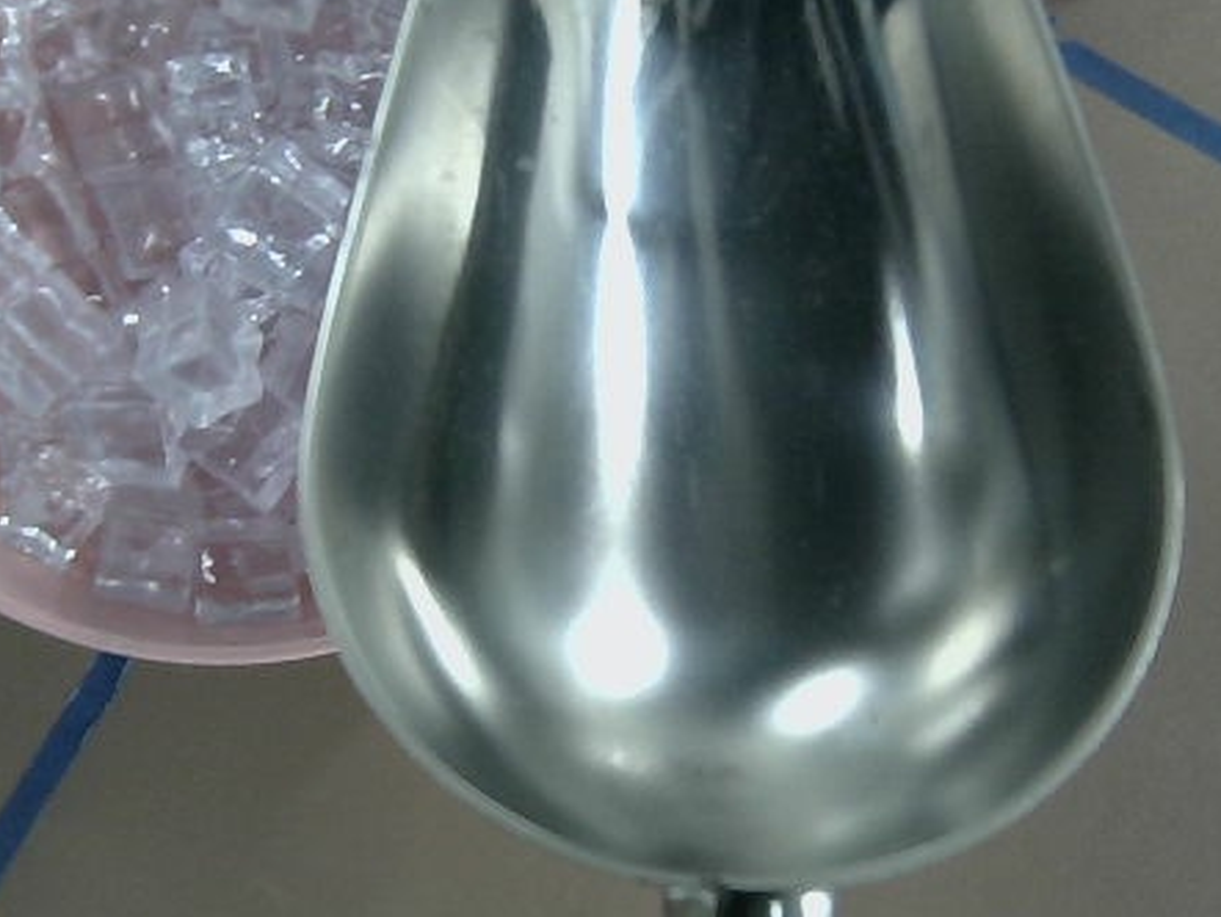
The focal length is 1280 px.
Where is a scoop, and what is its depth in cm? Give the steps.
Location: (741, 493)
Edge pixels: (319, 591), (1169, 591)
Apparent span = 1169 - 319 = 850 px
Real span ≈ 9.1 cm
Distance = focal length × real span / apparent span = 1280 × 9.1 / 850 = 13.7 cm
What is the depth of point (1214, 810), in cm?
35.6
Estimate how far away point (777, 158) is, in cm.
14.5
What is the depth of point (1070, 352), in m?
0.14
